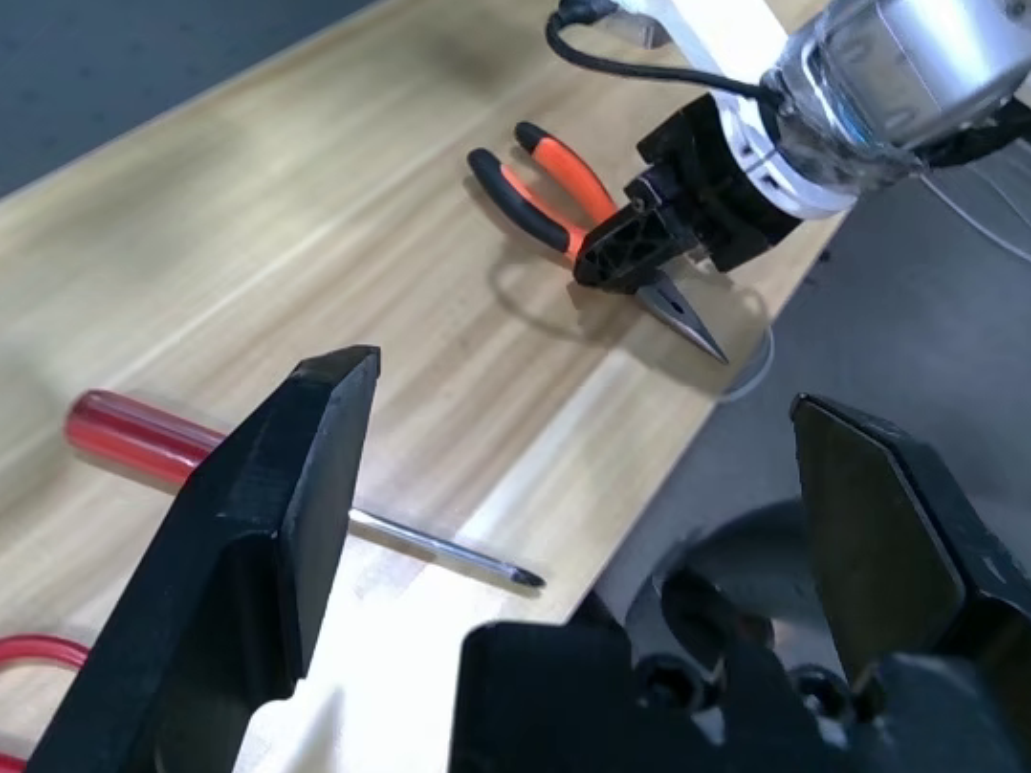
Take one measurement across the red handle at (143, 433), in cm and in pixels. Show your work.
Actual size ≈ 2.3 cm
Edges: (130, 469), (153, 408)
Apparent size = sqrt((153 - 130)^2 + (469 - 408)^2) = 65 px
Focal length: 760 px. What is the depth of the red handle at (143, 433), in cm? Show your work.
Depth = focal length * actual size / apparent size = 760 * 2.3 / 65 = 26.9 cm
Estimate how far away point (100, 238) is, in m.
0.322
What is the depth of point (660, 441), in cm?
32.7
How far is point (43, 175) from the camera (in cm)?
31.7
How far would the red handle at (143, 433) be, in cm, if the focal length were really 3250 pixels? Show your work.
Depth = focal length * actual size / apparent size = 3250 * 2.3 / 65 = 115.0 cm
